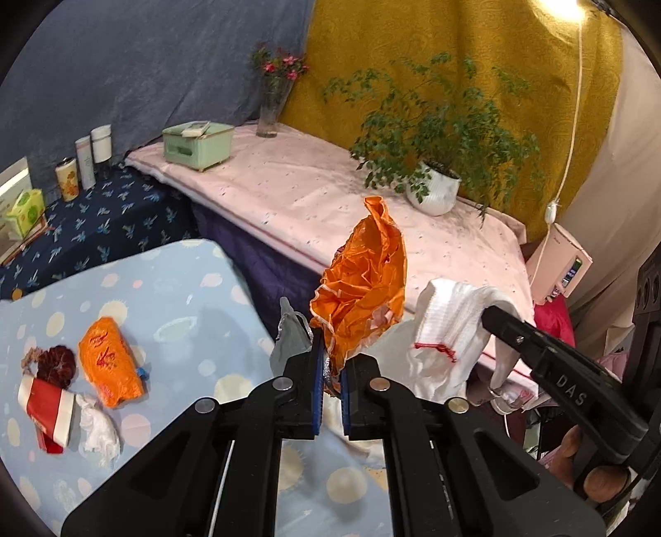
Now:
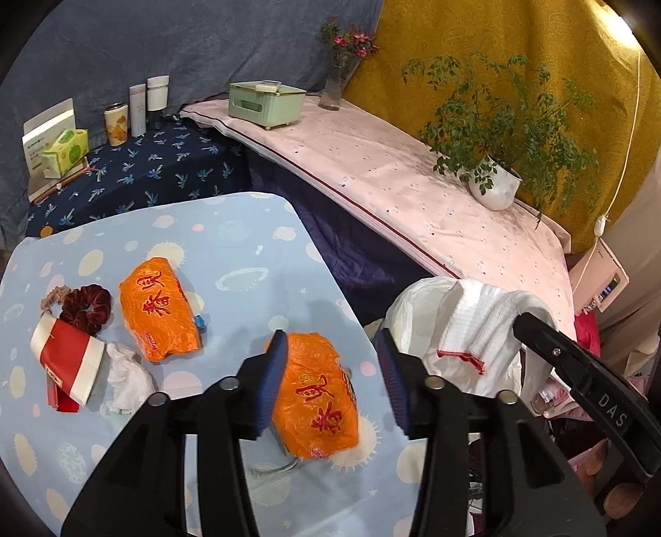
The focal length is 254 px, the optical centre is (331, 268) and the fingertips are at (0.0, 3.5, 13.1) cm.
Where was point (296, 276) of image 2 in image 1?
[221, 320]
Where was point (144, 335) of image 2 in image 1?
[101, 386]
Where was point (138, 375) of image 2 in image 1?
[100, 419]
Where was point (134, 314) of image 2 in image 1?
[91, 369]
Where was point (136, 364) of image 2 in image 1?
[98, 410]
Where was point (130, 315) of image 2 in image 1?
[89, 370]
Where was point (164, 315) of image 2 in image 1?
[113, 369]
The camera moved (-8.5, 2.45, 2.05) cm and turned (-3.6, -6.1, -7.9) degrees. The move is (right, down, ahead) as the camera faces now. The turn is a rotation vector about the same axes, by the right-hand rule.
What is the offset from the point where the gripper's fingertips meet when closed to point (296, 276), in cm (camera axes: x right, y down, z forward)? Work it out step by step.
Same point in image 1: (221, 320)
Lens distortion: too large to triangulate
Depth ≈ 34.8 cm
Right of the camera = (x − centre x) × depth / focal length = (296 − 331) × 34.8 / 254 = -4.8 cm
Down from the camera = (y − centre y) × depth / focal length = (276 − 268) × 34.8 / 254 = 1.1 cm
From the fingertips = (right, down, depth) − fingertips = (-4.8, 1.1, 34.8) − (0.0, 3.5, 13.1) = (-4.8, -2.4, 21.7) cm
Between the fingers? no
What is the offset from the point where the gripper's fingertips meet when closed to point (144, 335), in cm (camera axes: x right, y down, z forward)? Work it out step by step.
Same point in image 1: (101, 386)
Lens distortion: too large to triangulate
Depth ≈ 20.6 cm
Right of the camera ≈ -19.5 cm
Down from the camera ≈ 7.0 cm
From the fingertips = (right, down, depth) − fingertips = (-19.5, 7.0, 20.6) − (0.0, 3.5, 13.1) = (-19.5, 3.5, 7.5) cm
Between the fingers? no
